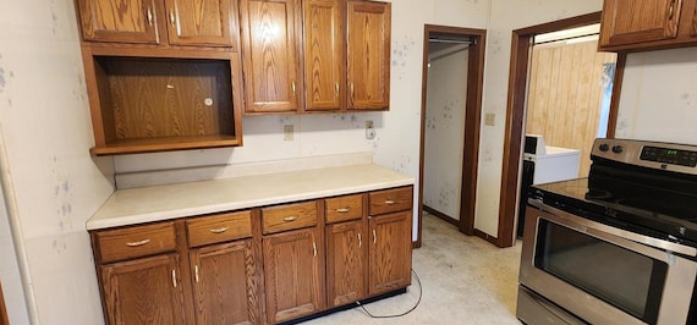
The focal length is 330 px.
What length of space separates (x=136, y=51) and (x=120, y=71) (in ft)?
1.07

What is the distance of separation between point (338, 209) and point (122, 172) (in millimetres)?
1375

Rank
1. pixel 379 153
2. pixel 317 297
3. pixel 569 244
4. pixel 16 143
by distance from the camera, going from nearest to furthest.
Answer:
pixel 16 143 < pixel 569 244 < pixel 317 297 < pixel 379 153

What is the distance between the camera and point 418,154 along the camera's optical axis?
300cm

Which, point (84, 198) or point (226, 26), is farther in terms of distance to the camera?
point (226, 26)

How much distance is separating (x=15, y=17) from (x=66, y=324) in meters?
1.07

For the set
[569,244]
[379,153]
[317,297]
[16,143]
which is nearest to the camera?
[16,143]

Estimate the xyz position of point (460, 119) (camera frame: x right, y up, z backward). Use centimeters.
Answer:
(115, 45, -343)

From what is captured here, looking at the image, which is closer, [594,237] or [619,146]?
[594,237]

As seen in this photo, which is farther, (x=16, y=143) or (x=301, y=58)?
(x=301, y=58)

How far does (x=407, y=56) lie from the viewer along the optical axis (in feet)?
9.12

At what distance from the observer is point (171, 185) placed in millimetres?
2148

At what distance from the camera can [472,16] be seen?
9.72 ft

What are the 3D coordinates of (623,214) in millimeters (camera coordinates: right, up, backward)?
(1229, -232, -1513)

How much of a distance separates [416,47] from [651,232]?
78.7 inches

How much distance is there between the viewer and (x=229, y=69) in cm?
203

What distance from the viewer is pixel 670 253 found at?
1373 mm

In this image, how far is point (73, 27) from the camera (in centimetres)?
154

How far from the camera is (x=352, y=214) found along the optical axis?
6.90 ft

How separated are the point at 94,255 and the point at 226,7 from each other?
1.44 m

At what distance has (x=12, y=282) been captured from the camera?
37.5 inches

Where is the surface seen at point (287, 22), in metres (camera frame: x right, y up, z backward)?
(-0.38, 0.87, -2.01)

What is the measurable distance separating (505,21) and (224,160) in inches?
103
